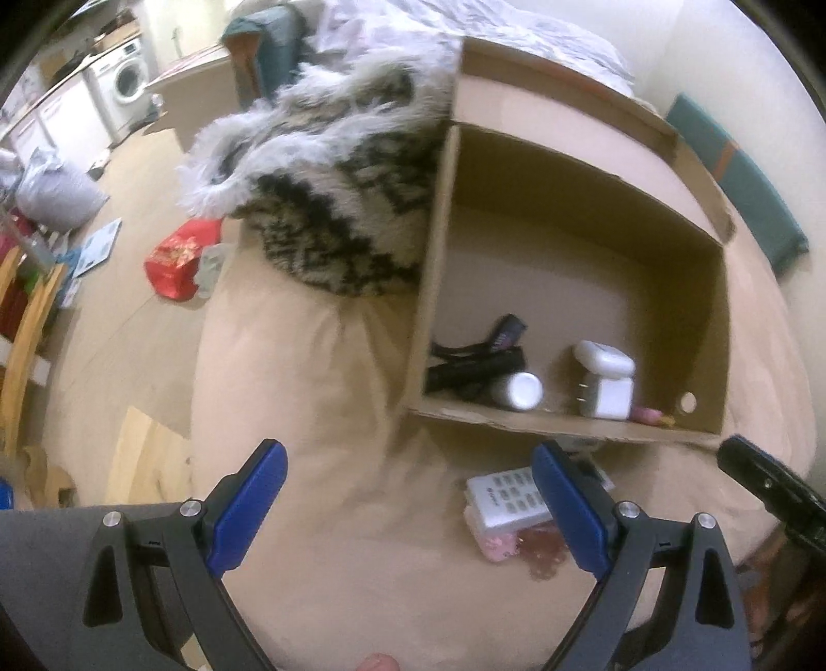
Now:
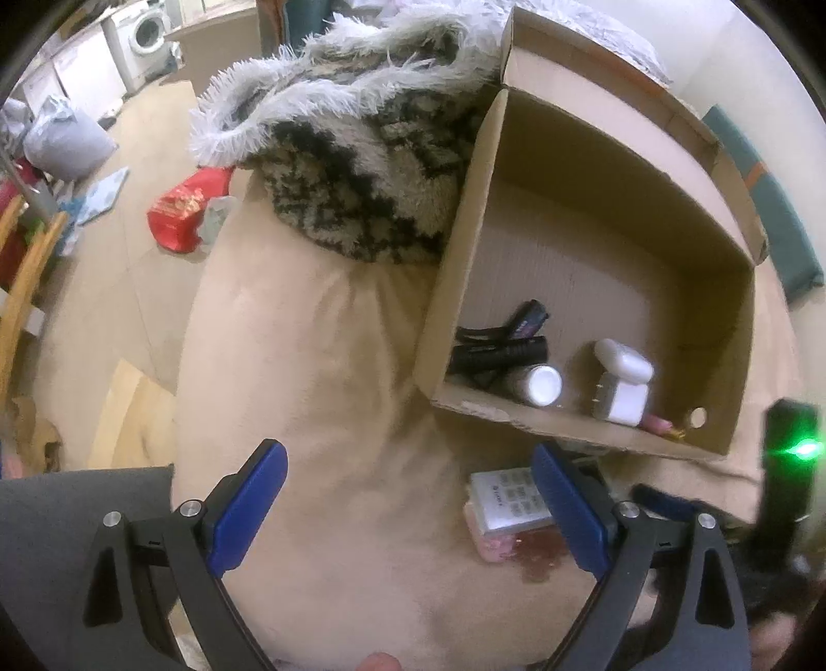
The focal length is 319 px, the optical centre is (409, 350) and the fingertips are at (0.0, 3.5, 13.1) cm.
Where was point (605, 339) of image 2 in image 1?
[583, 341]
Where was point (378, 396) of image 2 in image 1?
[373, 417]
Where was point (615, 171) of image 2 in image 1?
[569, 182]
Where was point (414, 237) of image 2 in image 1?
[393, 270]
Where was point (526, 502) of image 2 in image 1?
[520, 500]
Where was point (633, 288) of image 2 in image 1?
[606, 290]
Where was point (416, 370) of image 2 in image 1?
[406, 390]
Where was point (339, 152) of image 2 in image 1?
[318, 199]
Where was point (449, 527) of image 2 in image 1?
[450, 531]
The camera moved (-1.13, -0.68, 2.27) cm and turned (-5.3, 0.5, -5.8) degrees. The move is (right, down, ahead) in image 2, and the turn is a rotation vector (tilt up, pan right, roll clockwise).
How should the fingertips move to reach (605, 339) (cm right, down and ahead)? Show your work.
Match in image 1: (583, 341)
Lens distortion: too large to triangulate
Estimated depth ≈ 23.4 cm
Right of the camera ≈ 16.7 cm
Down from the camera ≈ -0.9 cm
From the fingertips = (right, down, depth) - fingertips = (16.7, -0.9, 23.4) - (0.0, 3.5, 13.1) = (16.7, -4.4, 10.3) cm
Between the fingers? no
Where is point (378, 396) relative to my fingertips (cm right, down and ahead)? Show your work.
Match in image 1: (373, 417)
Lens distortion: small
Without the rotation = (373, 417) rotated by (5.3, -0.5, 5.8) degrees = (366, 383)
Shift in y = 383 - 396 = -13 px
Pixels from centre = 383 - 350 = 33 px
Depth = (focal length * move down - pixels from centre * move ahead) / shift = (319 * (-0.68) - 33 * 2.27) / (-13) = (-216.92 - 74.91) / (-13) = -291.83 / (-13) = 22.4 cm
Right of the camera = (x - centre x) * depth / focal length = (378 - 409) * 22.4 / 319 = -2.2 cm
Down from the camera = (y - centre y) * depth / focal length = (396 - 350) * 22.4 / 319 = 3.2 cm
From the fingertips = (right, down, depth) - fingertips = (-2.2, 3.2, 22.4) - (0.0, 3.5, 13.1) = (-2.2, -0.3, 9.3) cm
Between the fingers? no
